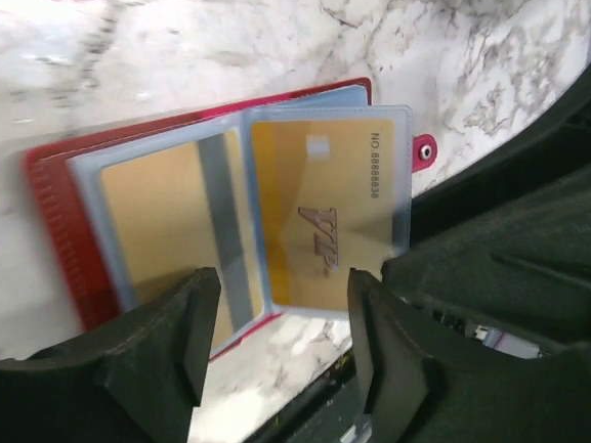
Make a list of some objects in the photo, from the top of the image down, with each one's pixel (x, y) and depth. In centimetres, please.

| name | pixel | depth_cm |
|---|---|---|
| gold plastic card | [330, 198] | 15.5 |
| gold plastic card | [174, 212] | 13.9 |

